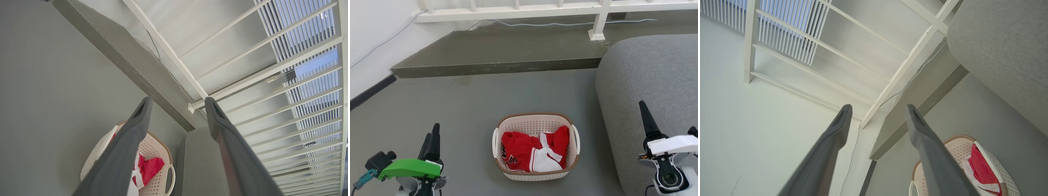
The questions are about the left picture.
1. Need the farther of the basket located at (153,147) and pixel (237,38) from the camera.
pixel (237,38)
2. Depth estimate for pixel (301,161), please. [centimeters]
123.8 cm
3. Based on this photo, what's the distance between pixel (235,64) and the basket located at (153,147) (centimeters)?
89.1 cm
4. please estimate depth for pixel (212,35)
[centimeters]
72.1 cm
